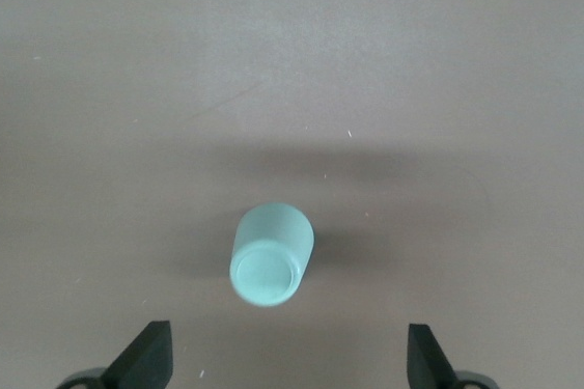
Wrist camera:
Q: What is the depth gap between the gripper fingertips and the pale mint green tapered cup at (x=273, y=245), along the approach direction only in mm? A rough figure will do. Return JSON.
A: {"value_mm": 146}
Q: Side of the pale mint green tapered cup at (x=273, y=245) with respect to the end effector: left or right? Return JSON.
A: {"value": "left"}
